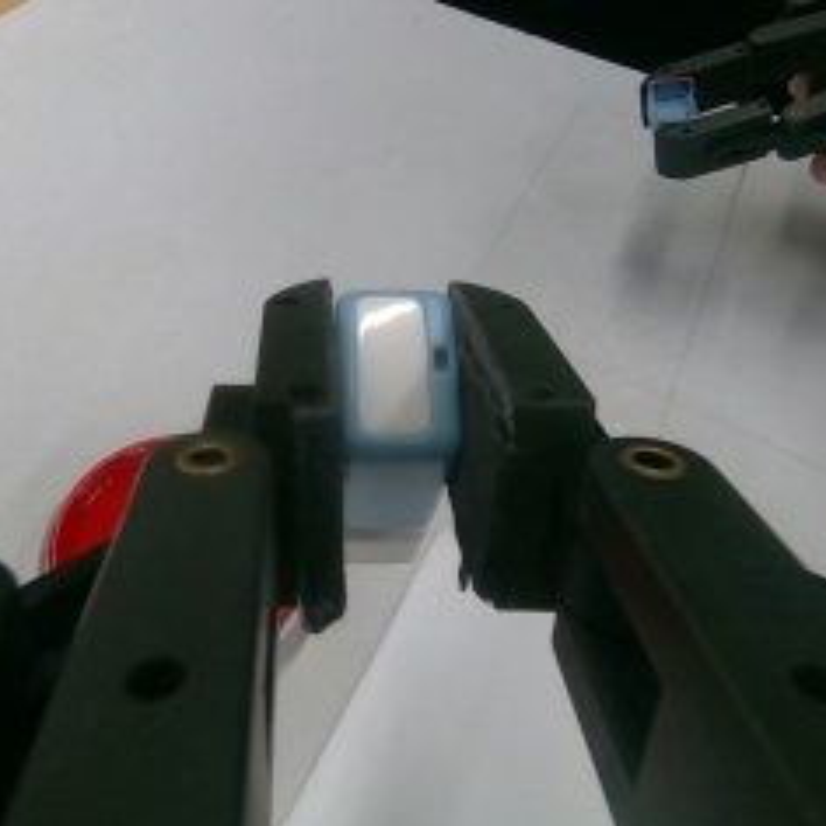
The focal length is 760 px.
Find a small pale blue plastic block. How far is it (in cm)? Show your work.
Location: (393, 323)
Edge pixels: (394, 290), (407, 531)
Size in the image = √((407 - 394)² + (531 - 290)²) = 241 px
Real size ≈ 3.6 cm
Depth = focal length × real size / size in the image = 760 × 3.6 / 241 = 11.4 cm
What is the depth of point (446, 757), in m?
0.207
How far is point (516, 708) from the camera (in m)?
0.218
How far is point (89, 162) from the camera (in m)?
0.340
